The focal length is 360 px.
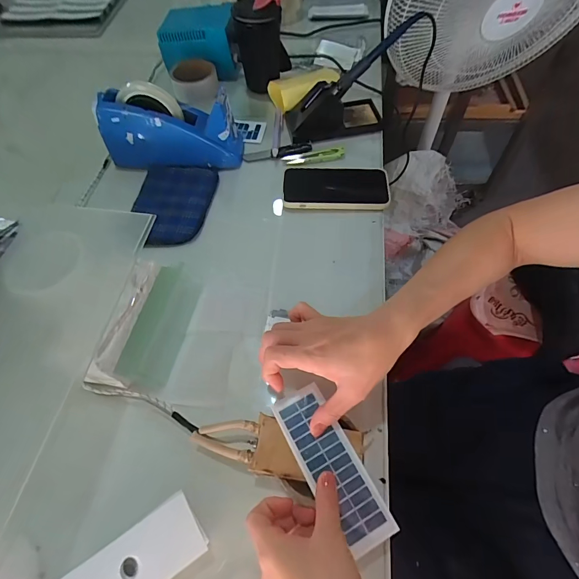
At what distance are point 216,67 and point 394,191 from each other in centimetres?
50.6

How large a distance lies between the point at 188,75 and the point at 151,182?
250 millimetres

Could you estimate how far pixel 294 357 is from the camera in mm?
335

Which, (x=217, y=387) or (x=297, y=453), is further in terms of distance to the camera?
(x=217, y=387)

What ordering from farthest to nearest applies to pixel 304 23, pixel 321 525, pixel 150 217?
pixel 304 23, pixel 150 217, pixel 321 525

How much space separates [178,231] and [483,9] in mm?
665

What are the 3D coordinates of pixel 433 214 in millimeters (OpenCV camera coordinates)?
(423, -222, 1066)

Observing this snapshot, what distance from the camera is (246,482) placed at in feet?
1.19

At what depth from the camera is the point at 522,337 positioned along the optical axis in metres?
0.78

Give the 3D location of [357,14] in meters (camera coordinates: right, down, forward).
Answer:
(0.162, -0.654, 0.859)

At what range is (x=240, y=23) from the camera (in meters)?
0.61

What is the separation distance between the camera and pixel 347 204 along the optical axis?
21.14 inches

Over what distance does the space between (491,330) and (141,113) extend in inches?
30.88

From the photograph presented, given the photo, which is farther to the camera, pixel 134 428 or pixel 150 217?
pixel 150 217

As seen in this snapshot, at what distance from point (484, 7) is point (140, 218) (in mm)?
701

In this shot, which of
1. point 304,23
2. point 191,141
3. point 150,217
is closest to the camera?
point 150,217

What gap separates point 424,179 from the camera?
0.96 meters

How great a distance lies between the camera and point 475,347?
2.606ft

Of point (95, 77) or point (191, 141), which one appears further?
point (95, 77)

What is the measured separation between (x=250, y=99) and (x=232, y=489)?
0.66 m

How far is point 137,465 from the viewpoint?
38.1 centimetres

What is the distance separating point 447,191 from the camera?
1.11m

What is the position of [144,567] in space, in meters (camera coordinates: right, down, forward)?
(-0.125, 0.239, 0.311)
